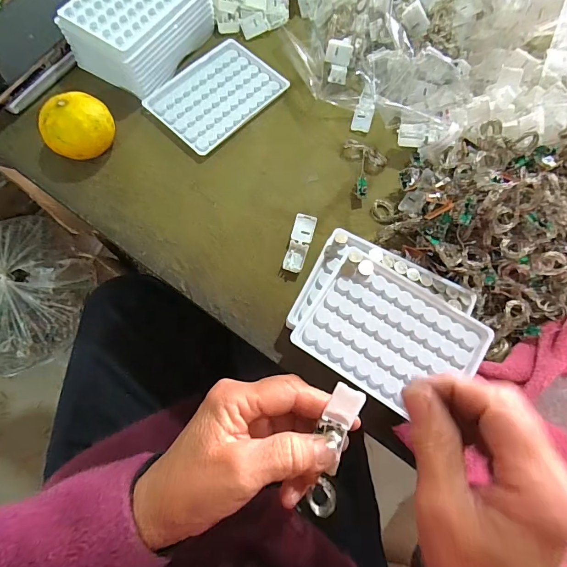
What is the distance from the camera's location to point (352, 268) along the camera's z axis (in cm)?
29.7

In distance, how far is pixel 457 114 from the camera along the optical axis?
34.0 centimetres

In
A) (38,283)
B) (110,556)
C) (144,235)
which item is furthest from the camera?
(38,283)

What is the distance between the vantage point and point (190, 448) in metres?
0.213

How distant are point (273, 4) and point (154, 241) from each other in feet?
1.012

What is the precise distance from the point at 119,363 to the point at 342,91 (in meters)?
0.386

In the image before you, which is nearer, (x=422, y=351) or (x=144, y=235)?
(x=422, y=351)

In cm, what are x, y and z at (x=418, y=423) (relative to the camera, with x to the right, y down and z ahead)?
(7.4, 7.7, 20.2)

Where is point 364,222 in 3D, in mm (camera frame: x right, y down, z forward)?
(77, -58, 350)

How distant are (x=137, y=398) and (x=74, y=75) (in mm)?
363

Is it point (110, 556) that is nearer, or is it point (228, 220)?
point (110, 556)

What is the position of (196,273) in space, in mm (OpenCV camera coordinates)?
(-79, -9, 332)

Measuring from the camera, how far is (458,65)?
1.137 feet

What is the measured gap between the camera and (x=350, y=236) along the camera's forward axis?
317mm

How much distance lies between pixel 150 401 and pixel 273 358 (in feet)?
0.665

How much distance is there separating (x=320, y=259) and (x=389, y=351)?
0.302 ft

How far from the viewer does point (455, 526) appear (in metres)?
0.174

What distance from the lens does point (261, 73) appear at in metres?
0.401

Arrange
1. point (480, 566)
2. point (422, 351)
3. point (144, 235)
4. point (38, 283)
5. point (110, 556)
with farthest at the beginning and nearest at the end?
point (38, 283)
point (144, 235)
point (422, 351)
point (110, 556)
point (480, 566)

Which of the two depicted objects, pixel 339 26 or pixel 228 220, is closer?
pixel 228 220

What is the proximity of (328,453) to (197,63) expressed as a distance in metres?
0.408

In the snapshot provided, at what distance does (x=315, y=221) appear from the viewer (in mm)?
342

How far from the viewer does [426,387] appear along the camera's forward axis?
205 millimetres
